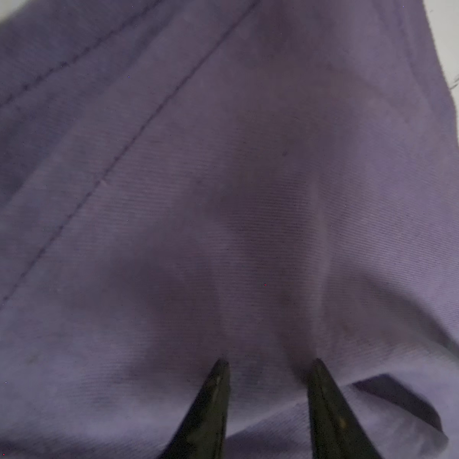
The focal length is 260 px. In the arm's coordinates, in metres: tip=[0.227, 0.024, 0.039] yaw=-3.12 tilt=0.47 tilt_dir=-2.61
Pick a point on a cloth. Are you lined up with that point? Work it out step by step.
Cloth: pixel (186, 182)
Where the gripper would land: (245, 331)
Error right in the image ~ -0.021 m
Error up in the image ~ 0.063 m
Image right, in the arm's axes = (cos(yaw), sin(yaw)) = (cos(-3.12), sin(-3.12)) = (-1.000, -0.022)
Image up, in the arm's axes = (-sin(yaw), cos(yaw)) = (0.022, -1.000)
Move = error right * image right + error up * image up = -0.021 * (-1.000, -0.022) + 0.063 * (0.022, -1.000) = (0.022, -0.063) m
Target = tip + move = (0.227, 0.024) + (0.022, -0.063) = (0.249, -0.039) m
Length of the move = sqrt(0.022**2 + (-0.063)**2) = 0.067 m
Lined up (within 0.02 m)? 0.067 >= 0.02, so no
